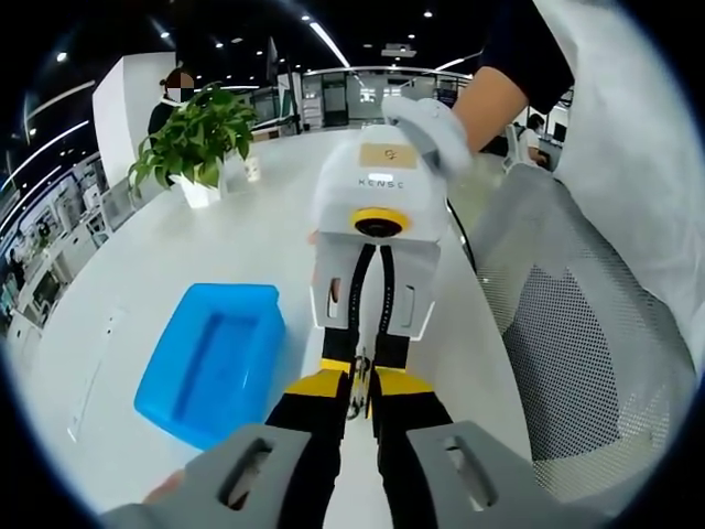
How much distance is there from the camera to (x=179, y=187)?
0.823m

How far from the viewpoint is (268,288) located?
22.1cm

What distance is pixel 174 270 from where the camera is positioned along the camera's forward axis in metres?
0.336

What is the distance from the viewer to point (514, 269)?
0.263 meters

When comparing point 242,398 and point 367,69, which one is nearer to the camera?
point 242,398

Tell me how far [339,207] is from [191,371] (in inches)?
9.65

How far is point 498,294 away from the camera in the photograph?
0.907 ft

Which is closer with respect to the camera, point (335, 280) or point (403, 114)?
point (403, 114)

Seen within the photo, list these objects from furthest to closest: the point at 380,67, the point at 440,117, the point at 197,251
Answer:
the point at 380,67, the point at 197,251, the point at 440,117

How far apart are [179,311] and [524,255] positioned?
427 millimetres

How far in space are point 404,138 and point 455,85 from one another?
649.6cm

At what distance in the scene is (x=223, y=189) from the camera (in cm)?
58.7

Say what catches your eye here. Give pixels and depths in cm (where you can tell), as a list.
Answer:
- blue container [209, 364]: 20.3 cm
- potted plant [197, 139]: 36.6 cm
- grey mesh chair [584, 364]

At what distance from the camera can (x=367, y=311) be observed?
0.856 ft

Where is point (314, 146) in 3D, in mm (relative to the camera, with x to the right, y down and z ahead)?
(-217, -606, 1057)

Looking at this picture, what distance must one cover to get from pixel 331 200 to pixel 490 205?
1.007 feet

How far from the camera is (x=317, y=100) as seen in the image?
15.064 feet

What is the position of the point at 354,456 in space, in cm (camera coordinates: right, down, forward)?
(-0.3, 15.4, 14.1)
